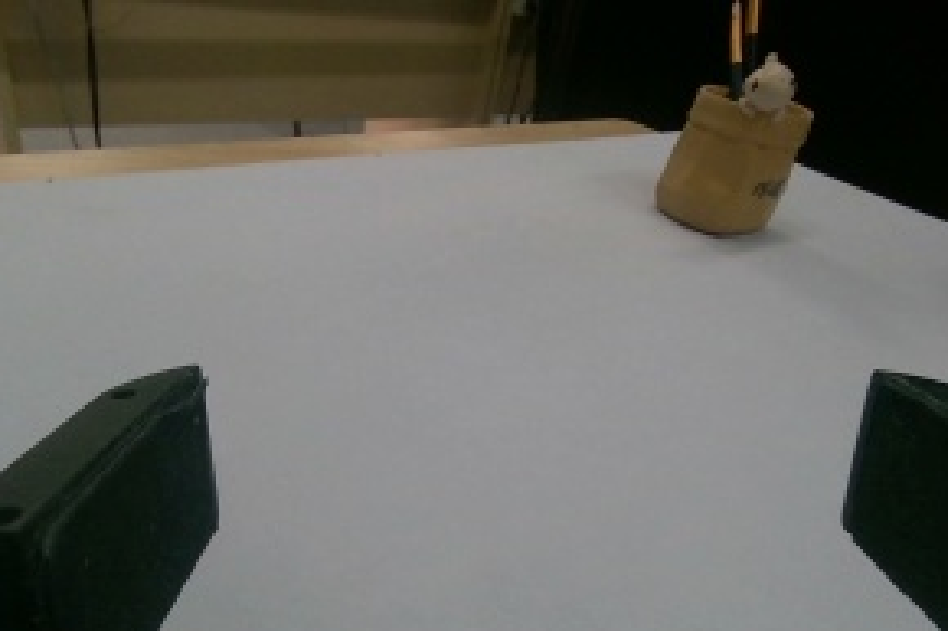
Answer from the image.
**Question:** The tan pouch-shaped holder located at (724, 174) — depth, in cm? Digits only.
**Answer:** 43

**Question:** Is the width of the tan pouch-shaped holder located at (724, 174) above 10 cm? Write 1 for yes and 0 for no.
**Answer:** 0

